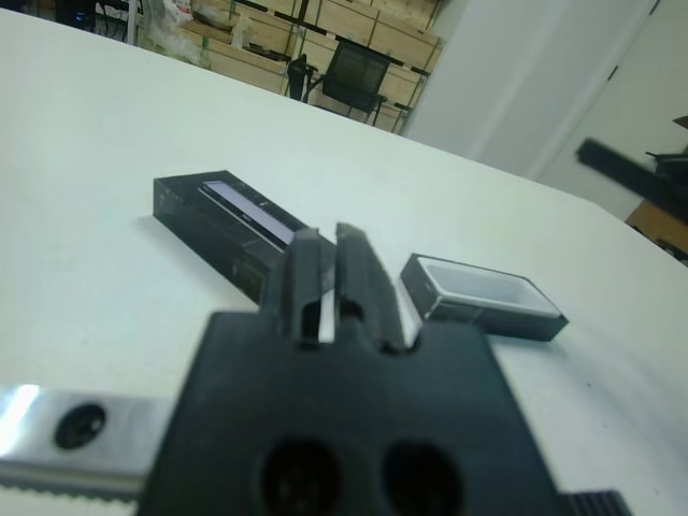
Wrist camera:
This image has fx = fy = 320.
What depth would a depth sensor at the camera report for the spot at pixel column 557, row 380? Answer in a sentence.
I'd say 0.7 feet.
Work out how far the spot at pixel column 324, row 161 is from the camera's viewpoint. Answer in a sentence.
The spot at pixel column 324, row 161 sits about 1.3 feet away.
Is the spot at pixel column 311, row 94 less than 10 feet from the camera? True or false?
True
Camera-to-spot at pixel column 310, row 19 range? Tell me briefly.
About 8.1 feet.
